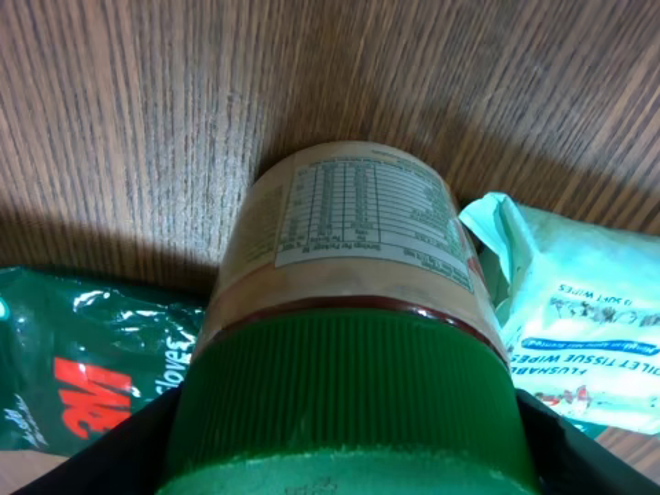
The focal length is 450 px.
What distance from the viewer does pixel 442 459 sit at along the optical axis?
0.191ft

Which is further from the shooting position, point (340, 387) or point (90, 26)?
point (90, 26)

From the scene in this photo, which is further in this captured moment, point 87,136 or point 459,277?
point 87,136

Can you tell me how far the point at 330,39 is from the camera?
0.104m

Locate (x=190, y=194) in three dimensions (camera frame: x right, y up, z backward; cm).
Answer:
(-4.2, 1.6, -13.5)

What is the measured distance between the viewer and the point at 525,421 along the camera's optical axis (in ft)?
0.256

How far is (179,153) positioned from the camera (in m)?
0.126

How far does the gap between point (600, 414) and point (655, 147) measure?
88mm

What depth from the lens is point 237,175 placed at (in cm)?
13.0

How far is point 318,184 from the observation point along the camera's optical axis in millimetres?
101

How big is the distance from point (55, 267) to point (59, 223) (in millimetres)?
21

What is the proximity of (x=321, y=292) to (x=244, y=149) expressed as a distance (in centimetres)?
6.4

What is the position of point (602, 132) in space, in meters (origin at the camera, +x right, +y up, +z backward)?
(0.072, 0.030, -0.114)

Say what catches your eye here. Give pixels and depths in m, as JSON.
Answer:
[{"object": "jar", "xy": [345, 235], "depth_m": 0.086}, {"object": "green lid", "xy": [352, 399], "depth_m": 0.062}]

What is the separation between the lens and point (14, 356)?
0.546 feet

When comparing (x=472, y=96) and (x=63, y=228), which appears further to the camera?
(x=63, y=228)

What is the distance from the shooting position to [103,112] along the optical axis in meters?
0.120

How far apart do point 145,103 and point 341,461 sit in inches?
4.00
